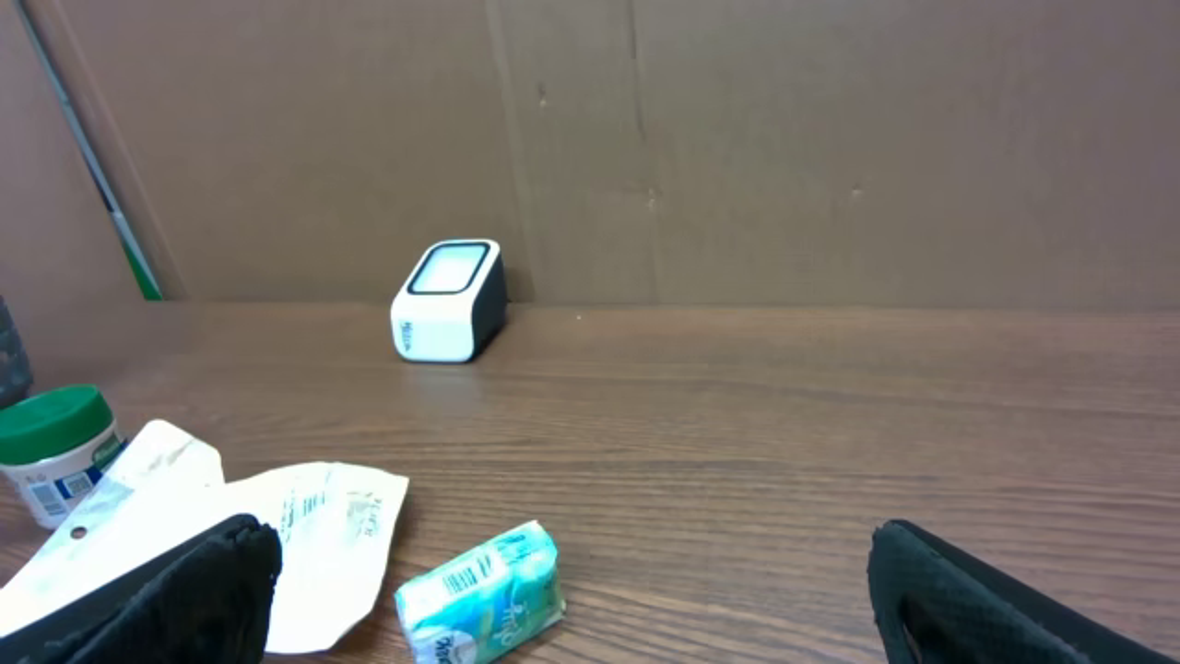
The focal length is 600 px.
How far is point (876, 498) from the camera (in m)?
0.352
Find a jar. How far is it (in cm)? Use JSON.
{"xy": [52, 452], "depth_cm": 39.4}
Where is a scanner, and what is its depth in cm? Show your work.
Pixel: (448, 299)
Edges: (391, 302), (507, 302)
Span in the image = 507 - 391 = 116 px
True span: about 11.8 cm
Distance = focal length * true span / span in the image = 600 * 11.8 / 116 = 61.0 cm
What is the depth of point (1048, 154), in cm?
48.0
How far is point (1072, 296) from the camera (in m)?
0.517
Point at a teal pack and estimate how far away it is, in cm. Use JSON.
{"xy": [483, 589], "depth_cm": 26.9}
